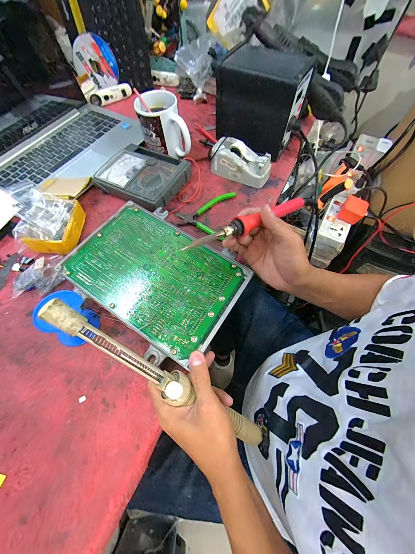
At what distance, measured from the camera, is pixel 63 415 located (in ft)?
0.835

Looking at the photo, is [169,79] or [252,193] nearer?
[252,193]

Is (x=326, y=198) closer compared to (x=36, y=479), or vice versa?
(x=36, y=479)

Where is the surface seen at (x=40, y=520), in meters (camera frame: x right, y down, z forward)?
(-0.168, 0.244, 0.209)

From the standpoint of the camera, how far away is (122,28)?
0.500 metres

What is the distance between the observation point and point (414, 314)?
226 mm

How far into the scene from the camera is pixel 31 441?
24.4 centimetres

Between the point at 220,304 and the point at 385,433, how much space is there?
20.1 centimetres

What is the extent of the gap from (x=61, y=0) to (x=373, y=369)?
0.939m

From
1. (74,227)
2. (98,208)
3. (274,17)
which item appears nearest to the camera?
(74,227)

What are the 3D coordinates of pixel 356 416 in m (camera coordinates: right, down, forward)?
(0.158, 0.147, 0.220)

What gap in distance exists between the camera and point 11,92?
60.9 cm

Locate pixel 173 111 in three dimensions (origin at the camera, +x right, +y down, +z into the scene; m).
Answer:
(-0.063, -0.308, 0.389)

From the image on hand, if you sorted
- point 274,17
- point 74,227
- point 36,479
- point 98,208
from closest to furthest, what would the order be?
point 36,479, point 74,227, point 98,208, point 274,17

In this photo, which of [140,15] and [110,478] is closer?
[110,478]

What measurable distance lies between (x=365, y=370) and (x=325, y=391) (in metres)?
0.065

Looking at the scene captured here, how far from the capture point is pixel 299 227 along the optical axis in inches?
20.97

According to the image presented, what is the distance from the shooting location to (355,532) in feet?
0.511

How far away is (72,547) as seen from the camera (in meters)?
0.202

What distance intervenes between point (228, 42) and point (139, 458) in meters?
0.901

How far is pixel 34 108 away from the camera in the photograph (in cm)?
57.9

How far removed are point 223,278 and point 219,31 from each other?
688 mm

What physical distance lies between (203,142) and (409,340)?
1.646 feet
